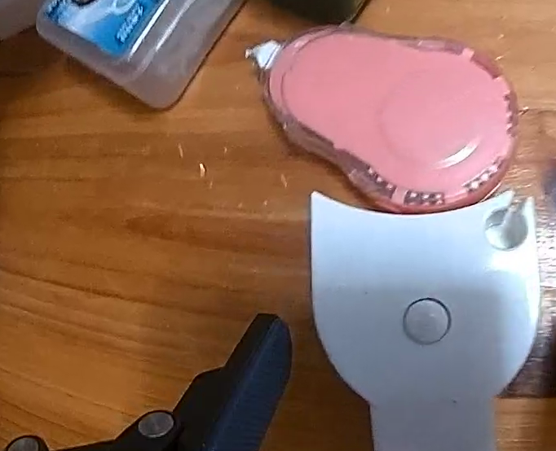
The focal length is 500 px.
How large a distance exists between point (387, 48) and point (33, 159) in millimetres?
136

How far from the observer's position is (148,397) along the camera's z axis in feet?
0.472

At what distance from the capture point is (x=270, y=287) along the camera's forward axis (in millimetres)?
137

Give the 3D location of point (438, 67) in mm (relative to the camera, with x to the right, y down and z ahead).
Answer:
(39, -39, 116)

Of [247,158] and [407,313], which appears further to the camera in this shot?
[247,158]

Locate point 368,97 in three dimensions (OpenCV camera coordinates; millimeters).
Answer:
(21, -32, 120)

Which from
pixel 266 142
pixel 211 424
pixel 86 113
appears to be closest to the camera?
pixel 211 424

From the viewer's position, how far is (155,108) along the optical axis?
160 mm

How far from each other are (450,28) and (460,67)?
2.7 cm

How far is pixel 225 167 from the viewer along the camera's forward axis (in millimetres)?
148

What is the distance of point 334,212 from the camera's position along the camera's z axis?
0.115m

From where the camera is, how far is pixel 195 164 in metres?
0.151

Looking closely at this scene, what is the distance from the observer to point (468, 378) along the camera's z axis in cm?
9.9

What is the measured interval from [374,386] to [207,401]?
3.8 centimetres

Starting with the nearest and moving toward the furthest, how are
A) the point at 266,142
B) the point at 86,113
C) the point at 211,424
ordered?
the point at 211,424, the point at 266,142, the point at 86,113

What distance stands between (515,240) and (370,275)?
0.033 metres

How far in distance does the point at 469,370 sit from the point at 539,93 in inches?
3.10

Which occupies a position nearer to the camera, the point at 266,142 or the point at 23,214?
the point at 266,142

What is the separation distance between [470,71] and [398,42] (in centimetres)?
2.1

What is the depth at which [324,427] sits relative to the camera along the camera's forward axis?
12.6 cm

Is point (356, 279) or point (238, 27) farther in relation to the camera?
point (238, 27)

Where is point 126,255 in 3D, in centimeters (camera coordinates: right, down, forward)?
(-4.8, 1.0, 15.4)

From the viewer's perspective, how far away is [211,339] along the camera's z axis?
0.140m
